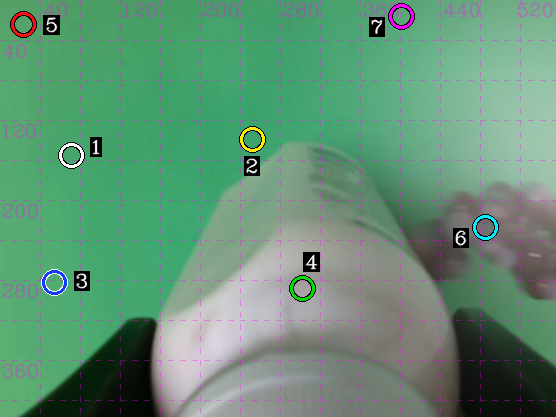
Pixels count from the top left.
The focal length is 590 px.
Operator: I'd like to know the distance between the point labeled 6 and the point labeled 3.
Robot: 238 millimetres
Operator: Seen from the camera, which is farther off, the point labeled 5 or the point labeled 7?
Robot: The point labeled 7
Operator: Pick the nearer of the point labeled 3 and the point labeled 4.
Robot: The point labeled 4
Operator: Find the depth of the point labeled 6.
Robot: 338 millimetres
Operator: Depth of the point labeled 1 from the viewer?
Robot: 306 millimetres
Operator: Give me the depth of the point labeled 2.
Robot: 328 millimetres
